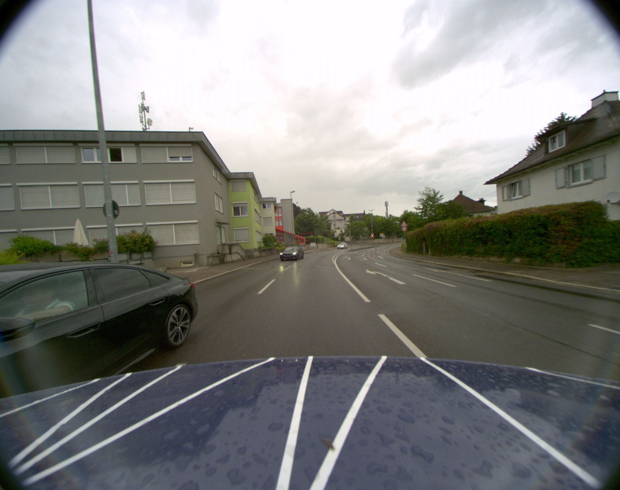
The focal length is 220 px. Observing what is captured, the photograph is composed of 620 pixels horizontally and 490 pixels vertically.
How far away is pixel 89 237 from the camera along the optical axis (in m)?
16.2

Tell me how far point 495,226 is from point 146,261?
876 inches

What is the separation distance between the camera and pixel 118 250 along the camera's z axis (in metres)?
13.0

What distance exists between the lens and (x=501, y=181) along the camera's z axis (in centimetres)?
1851

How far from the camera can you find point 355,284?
896 centimetres

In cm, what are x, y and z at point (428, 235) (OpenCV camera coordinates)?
(1027, -109, 1910)

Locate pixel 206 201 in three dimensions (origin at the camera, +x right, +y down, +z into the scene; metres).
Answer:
(-8.79, -3.86, 18.34)

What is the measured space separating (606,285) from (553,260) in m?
2.65

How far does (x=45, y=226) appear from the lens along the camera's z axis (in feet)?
51.6

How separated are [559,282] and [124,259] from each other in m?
21.2

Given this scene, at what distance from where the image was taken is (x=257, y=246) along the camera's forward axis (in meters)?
31.4

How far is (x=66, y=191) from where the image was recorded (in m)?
15.9

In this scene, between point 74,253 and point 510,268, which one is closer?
point 510,268

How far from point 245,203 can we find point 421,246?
20.8 meters

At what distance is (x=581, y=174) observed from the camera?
13.1 metres

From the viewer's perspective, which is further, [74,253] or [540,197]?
[540,197]

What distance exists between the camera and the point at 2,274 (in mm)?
5856

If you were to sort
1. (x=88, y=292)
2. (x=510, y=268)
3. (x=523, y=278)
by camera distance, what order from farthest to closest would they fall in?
(x=510, y=268) → (x=523, y=278) → (x=88, y=292)

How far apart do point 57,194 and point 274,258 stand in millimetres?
18460

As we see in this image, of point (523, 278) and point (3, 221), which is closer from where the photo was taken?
point (523, 278)

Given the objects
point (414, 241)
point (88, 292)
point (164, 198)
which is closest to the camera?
point (88, 292)

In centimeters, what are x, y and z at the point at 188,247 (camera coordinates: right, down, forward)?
(-966, 2, 1711)

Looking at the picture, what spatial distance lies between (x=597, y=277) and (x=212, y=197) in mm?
23270
